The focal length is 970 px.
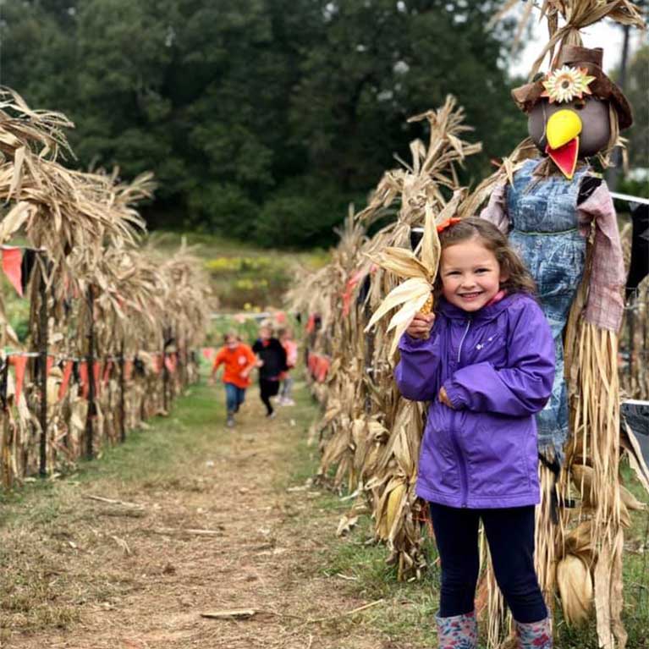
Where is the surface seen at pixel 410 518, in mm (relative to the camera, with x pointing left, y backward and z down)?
(-382, -4297, 859)

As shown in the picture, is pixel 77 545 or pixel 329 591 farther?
pixel 77 545

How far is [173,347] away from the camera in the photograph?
13.1 metres

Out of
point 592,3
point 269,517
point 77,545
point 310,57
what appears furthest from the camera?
point 310,57

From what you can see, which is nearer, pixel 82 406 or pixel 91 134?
pixel 82 406

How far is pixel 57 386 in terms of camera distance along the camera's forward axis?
7.25 meters

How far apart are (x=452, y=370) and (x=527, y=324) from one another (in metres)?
0.27

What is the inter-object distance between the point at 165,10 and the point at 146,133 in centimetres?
538

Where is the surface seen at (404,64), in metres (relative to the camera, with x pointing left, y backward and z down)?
(-3.17, -38.25, -10.25)

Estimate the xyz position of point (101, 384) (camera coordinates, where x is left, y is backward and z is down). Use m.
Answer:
(1.92, -8.34, 0.52)

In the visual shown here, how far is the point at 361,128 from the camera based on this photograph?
38812 millimetres

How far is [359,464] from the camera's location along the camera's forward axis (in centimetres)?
579

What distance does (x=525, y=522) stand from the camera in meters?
2.92

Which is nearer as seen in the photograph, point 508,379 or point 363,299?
point 508,379

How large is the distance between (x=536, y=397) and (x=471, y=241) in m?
0.52

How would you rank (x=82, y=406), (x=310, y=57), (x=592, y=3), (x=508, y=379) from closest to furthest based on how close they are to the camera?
(x=508, y=379), (x=592, y=3), (x=82, y=406), (x=310, y=57)

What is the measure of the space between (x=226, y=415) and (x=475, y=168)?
23.5m

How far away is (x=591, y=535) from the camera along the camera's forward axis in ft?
11.3

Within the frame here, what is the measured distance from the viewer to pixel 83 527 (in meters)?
5.48

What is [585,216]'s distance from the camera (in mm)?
3420

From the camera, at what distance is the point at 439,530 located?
3.03m

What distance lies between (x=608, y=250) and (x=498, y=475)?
1.03 meters

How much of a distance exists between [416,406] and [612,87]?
1453 millimetres
